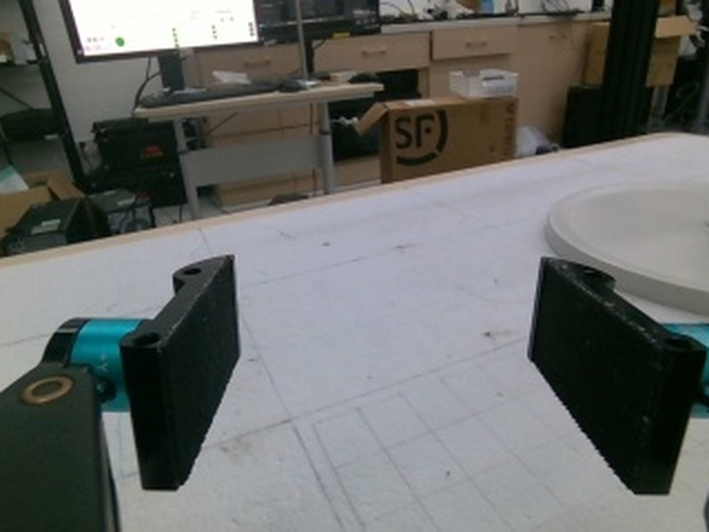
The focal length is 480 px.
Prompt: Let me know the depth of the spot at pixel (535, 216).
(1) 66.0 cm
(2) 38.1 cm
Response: 2

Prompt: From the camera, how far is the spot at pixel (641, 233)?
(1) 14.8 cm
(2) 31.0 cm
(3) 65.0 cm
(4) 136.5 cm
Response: 2

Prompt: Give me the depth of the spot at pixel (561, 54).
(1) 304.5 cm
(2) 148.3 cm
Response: 1

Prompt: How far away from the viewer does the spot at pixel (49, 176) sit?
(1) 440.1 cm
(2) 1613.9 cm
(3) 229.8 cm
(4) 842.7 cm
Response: 3

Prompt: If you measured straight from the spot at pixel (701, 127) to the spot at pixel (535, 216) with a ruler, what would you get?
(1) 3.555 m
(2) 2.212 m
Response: 1

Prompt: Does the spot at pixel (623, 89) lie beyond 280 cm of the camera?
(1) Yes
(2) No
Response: 2

